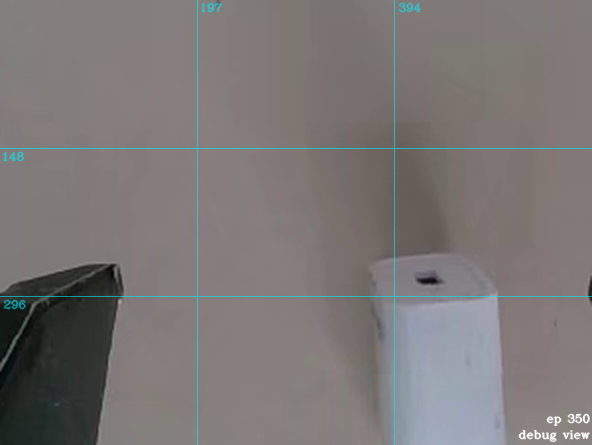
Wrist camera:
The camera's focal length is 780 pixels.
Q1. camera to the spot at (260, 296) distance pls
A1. 177 millimeters

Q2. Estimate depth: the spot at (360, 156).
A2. 171 millimeters

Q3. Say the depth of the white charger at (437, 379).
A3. 146 millimeters

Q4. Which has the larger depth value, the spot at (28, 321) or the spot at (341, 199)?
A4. the spot at (341, 199)

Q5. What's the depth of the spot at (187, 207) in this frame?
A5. 173 millimeters

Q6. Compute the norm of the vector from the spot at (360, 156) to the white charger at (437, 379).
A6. 52 millimeters

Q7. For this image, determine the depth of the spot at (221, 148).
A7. 170 millimeters

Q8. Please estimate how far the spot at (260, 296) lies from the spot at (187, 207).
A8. 26 millimeters

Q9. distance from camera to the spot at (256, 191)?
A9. 172 millimeters

